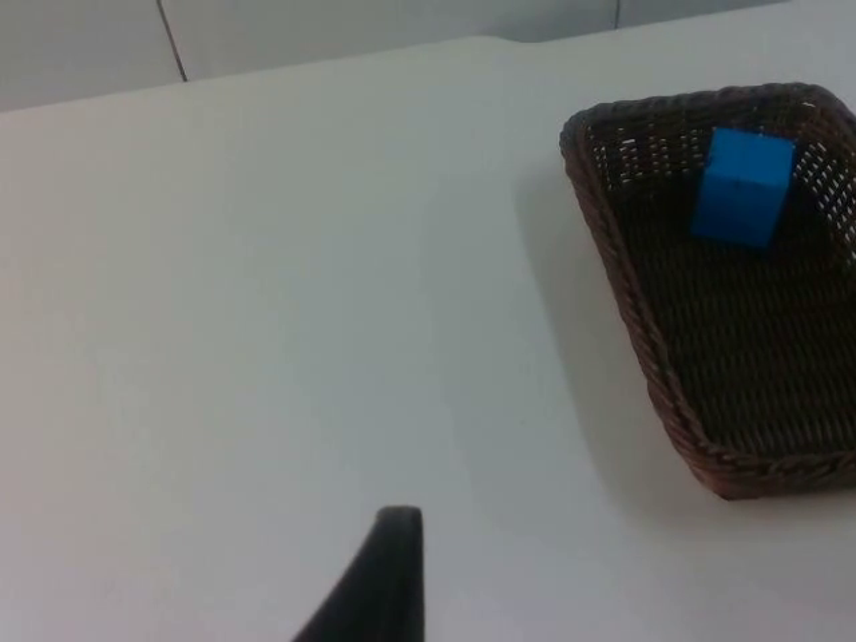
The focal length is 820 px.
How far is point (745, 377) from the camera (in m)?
0.47
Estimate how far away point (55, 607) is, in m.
0.42
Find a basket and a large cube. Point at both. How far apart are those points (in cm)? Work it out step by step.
Basket: pixel (627, 281), depth ≈ 45.0 cm
Large cube: pixel (742, 186), depth ≈ 50.1 cm
Difference across the image ≈ 10.1 cm
Depth difference = 50.1 − 45.0 = 5.1 cm
Straight-line distance = √(difference across the image² + depth difference²) = √(10.1² + 5.1²) = 11.3 cm
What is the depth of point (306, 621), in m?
0.41
